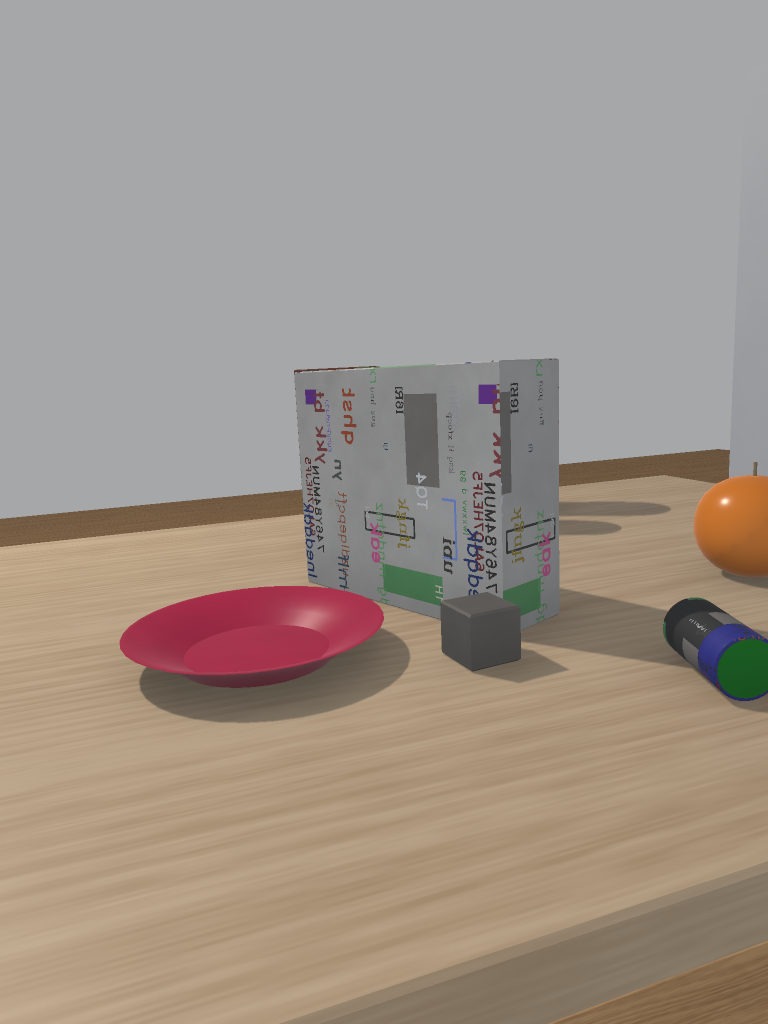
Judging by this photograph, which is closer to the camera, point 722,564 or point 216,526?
point 722,564

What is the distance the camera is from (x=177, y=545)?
746 mm

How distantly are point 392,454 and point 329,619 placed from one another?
11.7 centimetres

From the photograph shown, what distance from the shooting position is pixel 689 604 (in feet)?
1.294

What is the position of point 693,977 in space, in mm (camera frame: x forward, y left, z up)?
(936, -396, -596)

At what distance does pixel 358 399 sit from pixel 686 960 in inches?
14.66

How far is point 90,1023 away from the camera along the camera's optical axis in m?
0.190

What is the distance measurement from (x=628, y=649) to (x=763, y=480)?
199mm

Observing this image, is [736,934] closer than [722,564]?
Yes

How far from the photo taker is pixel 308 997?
19.4cm

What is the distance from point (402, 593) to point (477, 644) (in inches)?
4.67

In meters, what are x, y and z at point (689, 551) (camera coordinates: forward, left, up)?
(0.628, -0.262, -0.034)

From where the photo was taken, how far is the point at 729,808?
10.52 inches

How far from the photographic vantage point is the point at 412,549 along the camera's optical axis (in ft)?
1.617

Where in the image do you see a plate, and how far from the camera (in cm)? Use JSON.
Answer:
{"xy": [252, 634], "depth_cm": 46.2}

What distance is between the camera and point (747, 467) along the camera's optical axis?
107.4 centimetres

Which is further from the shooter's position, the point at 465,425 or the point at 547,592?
the point at 547,592

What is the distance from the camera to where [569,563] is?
0.608 metres

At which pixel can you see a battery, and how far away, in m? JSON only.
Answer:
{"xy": [719, 648], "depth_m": 0.347}
